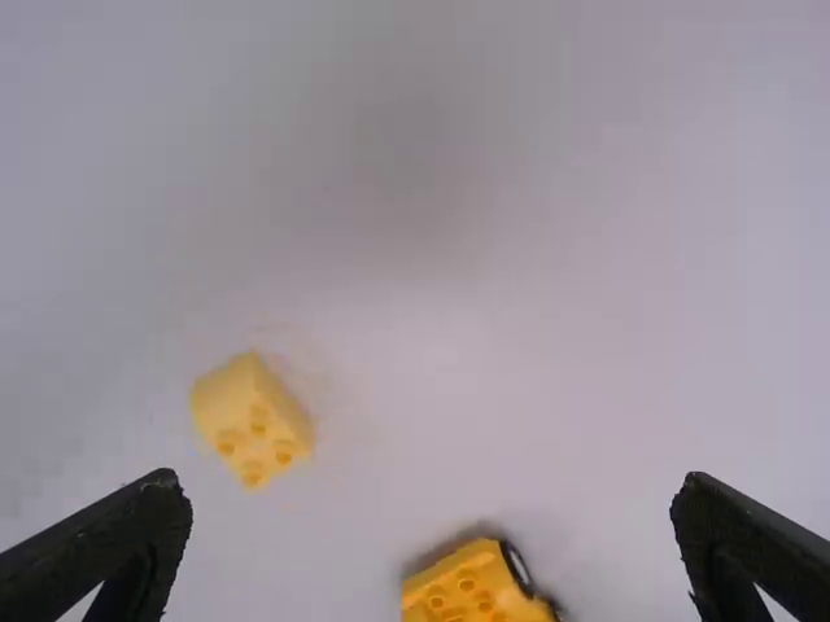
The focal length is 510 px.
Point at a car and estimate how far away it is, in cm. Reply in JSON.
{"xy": [474, 590], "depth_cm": 22.6}
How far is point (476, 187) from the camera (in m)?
0.20
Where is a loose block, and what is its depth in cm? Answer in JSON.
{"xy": [253, 419], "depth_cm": 19.9}
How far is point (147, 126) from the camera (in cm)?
18.1
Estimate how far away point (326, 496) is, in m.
0.23
